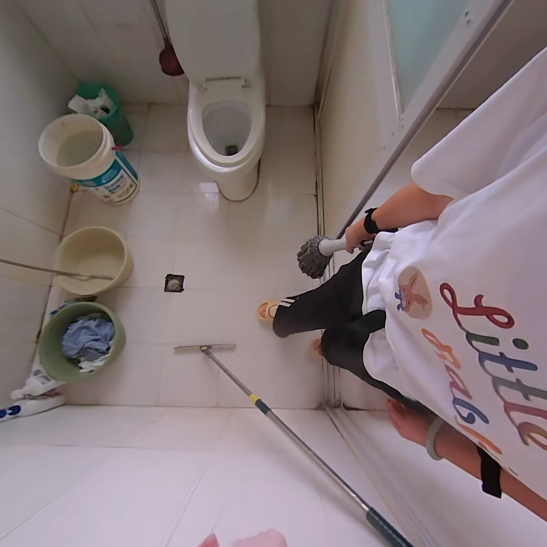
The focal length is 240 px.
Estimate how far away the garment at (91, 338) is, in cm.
120.6
